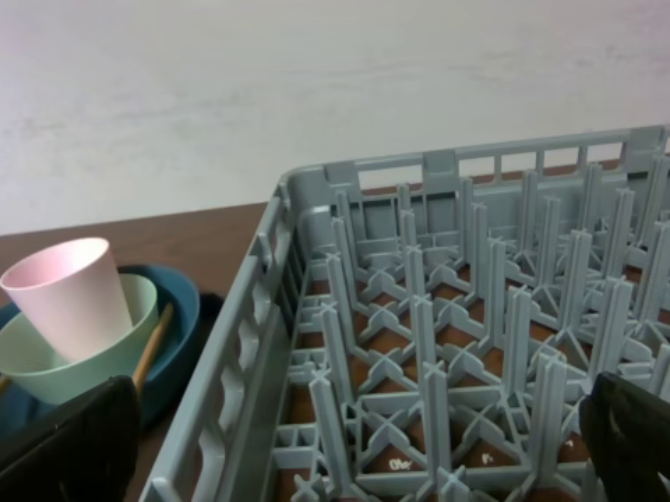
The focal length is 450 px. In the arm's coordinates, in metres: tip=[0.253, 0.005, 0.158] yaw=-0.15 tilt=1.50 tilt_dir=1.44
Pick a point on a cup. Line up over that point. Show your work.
Cup: at (62, 283)
Spot straight below the gripper: below the image
Error right in the image ≈ -0.218 m
Error up in the image ≈ 0.193 m
Image right, in the arm's axes = (cos(yaw), sin(yaw)) = (cos(-0.15), sin(-0.15)) = (0.989, -0.149)
Image up, in the arm's axes = (-sin(yaw), cos(yaw)) = (0.149, 0.989)
Move = error right × image right + error up × image up = -0.218 × (0.989, -0.149) + 0.193 × (0.149, 0.989) = (-0.187, 0.223) m
Goal = tip + move = (0.253, 0.005) + (-0.187, 0.223) = (0.066, 0.228) m
Distance to move = √((-0.187)² + 0.223²) = 0.291 m
Lined up to begin with (within 0.02 m)? 0.291 ≥ 0.02, so no
